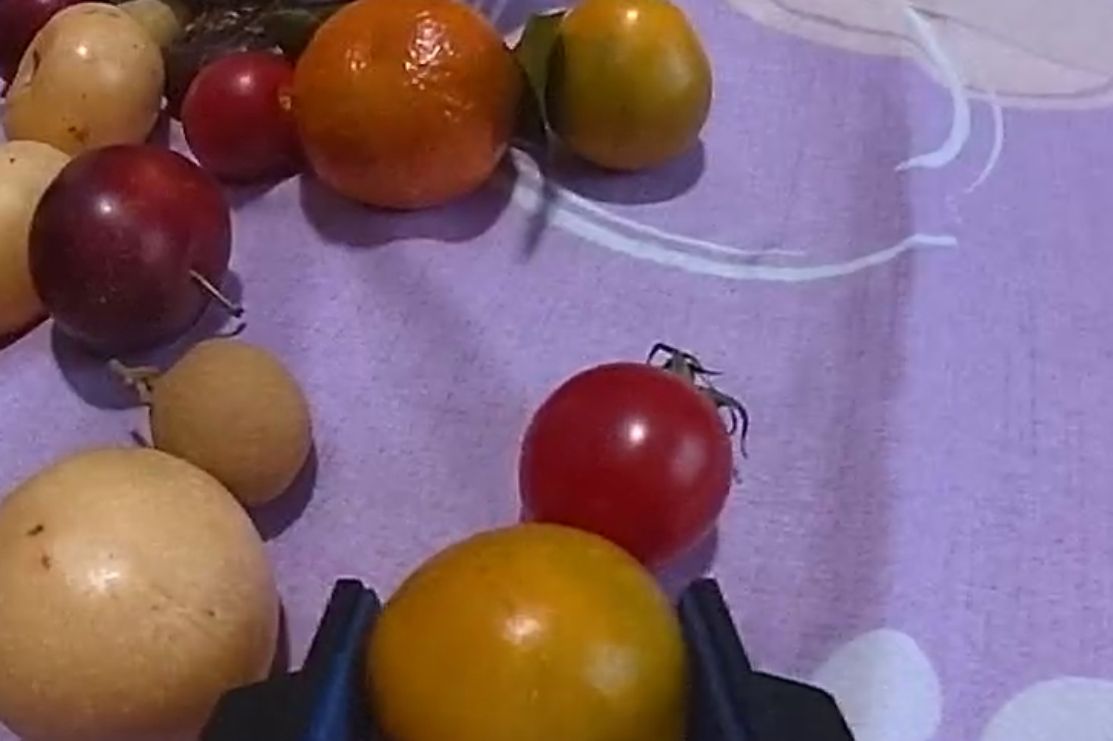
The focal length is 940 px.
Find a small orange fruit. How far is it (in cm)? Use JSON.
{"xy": [404, 90], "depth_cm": 17.1}
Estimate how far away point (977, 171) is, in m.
0.197
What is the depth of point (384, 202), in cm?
18.6
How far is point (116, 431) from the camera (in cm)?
16.3
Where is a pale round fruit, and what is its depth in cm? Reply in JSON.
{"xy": [116, 601], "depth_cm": 10.5}
